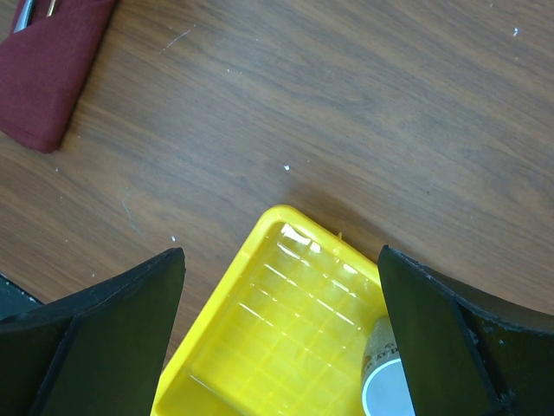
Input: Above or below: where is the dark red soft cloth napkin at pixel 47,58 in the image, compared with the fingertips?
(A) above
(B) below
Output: (A) above
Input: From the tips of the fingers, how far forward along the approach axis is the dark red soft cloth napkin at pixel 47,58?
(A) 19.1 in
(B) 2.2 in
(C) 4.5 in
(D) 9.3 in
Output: (D) 9.3 in
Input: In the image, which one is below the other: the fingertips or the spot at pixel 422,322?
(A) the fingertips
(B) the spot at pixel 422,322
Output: (B) the spot at pixel 422,322
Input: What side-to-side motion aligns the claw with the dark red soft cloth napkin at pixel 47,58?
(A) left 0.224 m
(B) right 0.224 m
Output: (A) left 0.224 m
